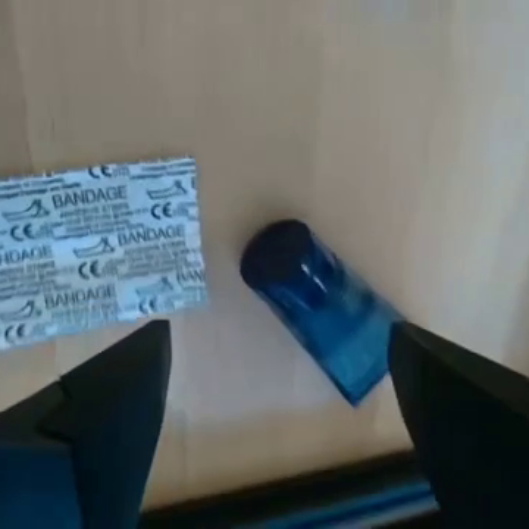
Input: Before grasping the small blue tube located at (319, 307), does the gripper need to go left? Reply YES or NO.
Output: NO
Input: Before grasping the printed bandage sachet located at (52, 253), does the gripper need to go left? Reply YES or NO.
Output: YES
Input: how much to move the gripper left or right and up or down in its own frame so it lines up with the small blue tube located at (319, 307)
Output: Right: 1.8 centimeters and down: 2.1 centimeters
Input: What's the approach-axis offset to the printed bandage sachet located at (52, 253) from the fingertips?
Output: Roughly 5.1 centimeters
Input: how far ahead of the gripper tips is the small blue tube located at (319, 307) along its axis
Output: Roughly 6.2 centimeters
